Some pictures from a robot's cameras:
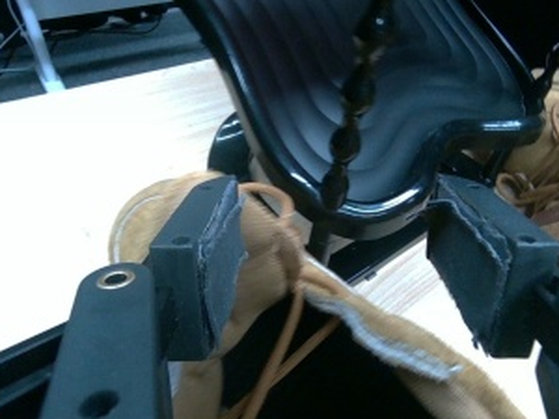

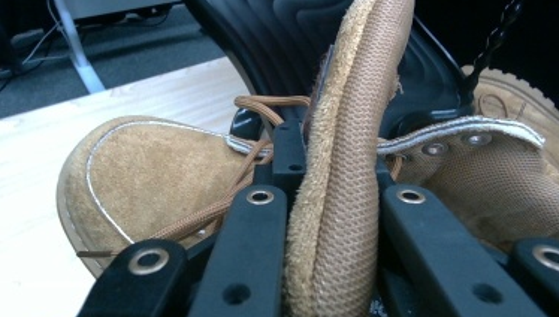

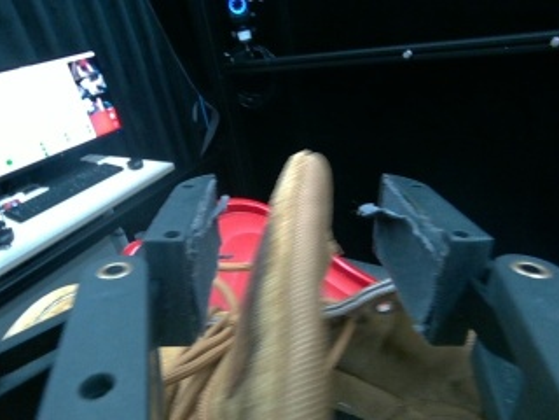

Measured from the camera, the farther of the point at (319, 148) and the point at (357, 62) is the point at (319, 148).
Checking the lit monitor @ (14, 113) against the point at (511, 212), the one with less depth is the point at (511, 212).
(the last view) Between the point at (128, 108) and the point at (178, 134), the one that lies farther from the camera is the point at (178, 134).
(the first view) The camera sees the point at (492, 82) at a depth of 34.4 cm.
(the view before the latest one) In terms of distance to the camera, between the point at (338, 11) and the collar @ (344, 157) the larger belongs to the point at (338, 11).
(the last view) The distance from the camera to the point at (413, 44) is 108.4 cm.
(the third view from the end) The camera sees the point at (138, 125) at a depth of 44.1 cm.
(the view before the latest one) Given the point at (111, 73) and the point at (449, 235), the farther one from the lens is the point at (111, 73).
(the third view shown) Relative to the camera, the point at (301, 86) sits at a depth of 139.0 cm.
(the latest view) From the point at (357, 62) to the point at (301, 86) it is 26.2 cm.
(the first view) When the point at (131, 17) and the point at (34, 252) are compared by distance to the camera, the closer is the point at (34, 252).
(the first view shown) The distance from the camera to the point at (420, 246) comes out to 35.4 cm.
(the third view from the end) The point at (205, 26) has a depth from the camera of 25.2 cm.
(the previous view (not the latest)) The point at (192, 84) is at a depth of 51.8 cm.
